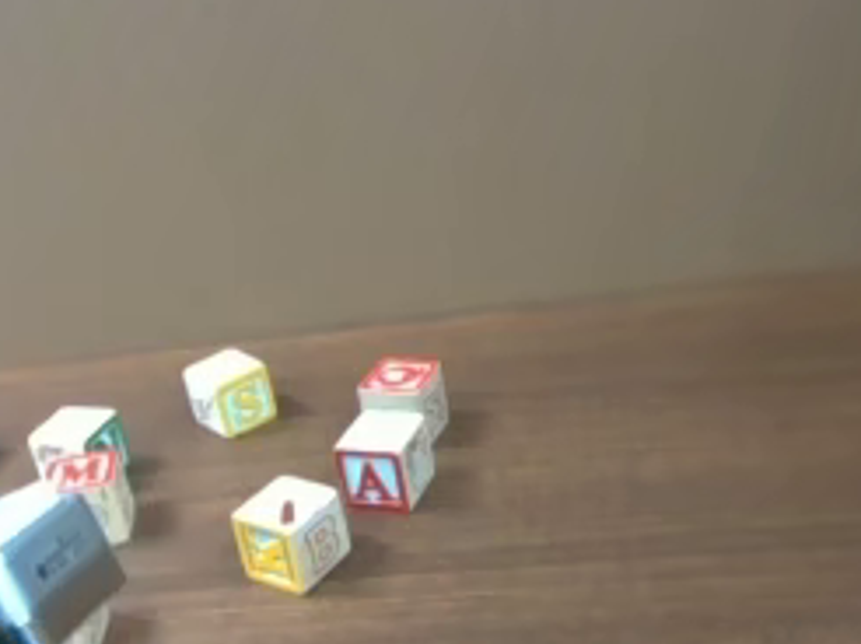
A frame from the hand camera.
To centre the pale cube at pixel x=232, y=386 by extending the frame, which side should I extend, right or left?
left
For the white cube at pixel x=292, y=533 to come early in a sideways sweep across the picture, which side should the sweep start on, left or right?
left
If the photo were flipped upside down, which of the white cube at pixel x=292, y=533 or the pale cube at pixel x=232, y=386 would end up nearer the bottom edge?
the pale cube
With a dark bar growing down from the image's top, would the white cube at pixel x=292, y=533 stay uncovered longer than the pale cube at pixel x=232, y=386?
yes
